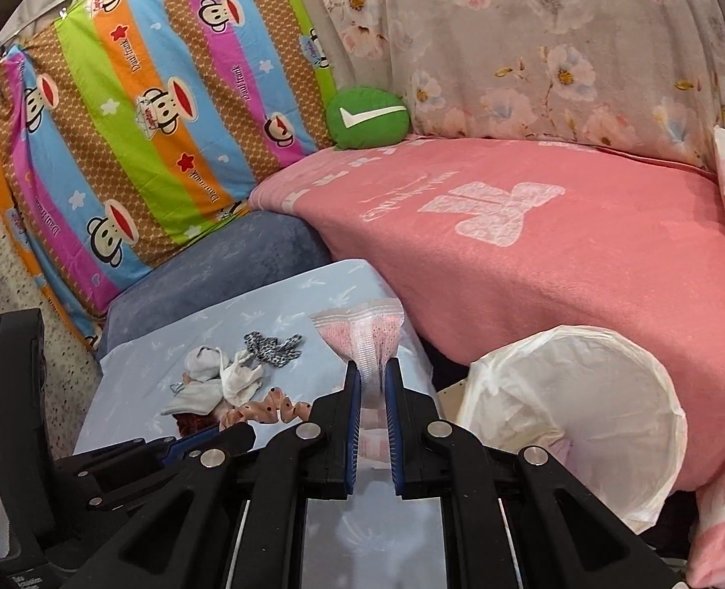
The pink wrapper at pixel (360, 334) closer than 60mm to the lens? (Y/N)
N

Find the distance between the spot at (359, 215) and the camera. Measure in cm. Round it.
63cm

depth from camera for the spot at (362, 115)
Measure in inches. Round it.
44in

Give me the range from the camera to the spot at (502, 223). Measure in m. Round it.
0.45m

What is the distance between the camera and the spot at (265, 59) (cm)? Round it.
89cm

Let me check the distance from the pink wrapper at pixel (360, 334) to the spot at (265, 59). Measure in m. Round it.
1.24m

